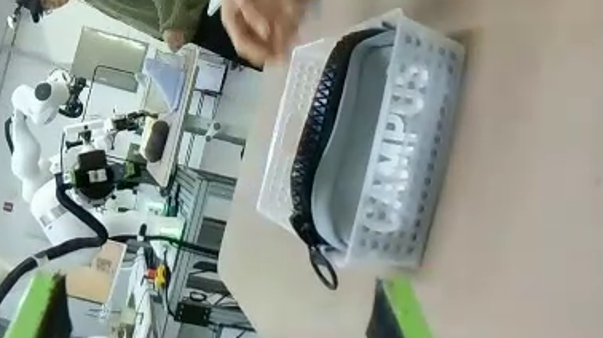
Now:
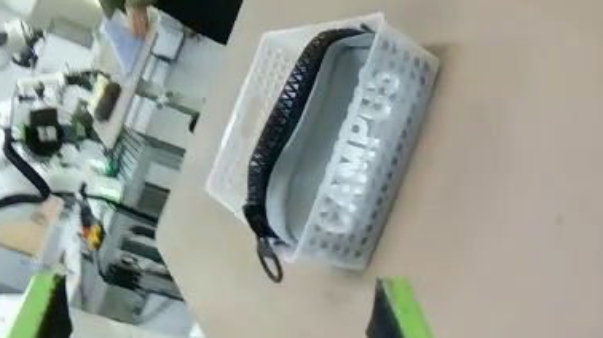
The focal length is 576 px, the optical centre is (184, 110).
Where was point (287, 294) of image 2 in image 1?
[345, 300]
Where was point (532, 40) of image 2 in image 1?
[549, 10]
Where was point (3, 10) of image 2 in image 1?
[45, 63]
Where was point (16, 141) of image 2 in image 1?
[69, 187]
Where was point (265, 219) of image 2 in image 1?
[313, 227]
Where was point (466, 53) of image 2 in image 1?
[489, 35]
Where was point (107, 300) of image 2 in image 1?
out of view
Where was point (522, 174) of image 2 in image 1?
[558, 145]
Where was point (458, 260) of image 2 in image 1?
[507, 241]
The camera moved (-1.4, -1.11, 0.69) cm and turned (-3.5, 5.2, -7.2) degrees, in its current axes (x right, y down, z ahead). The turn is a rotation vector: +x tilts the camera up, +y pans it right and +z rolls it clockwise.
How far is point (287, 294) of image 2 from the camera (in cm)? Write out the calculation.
In image 1: (345, 300)
Lens distortion: too large to triangulate
Depth by eye ≈ 56.9 cm
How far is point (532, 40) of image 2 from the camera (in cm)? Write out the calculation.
In image 1: (549, 10)
Lens distortion: too large to triangulate
Depth by eye ≈ 35.8 cm
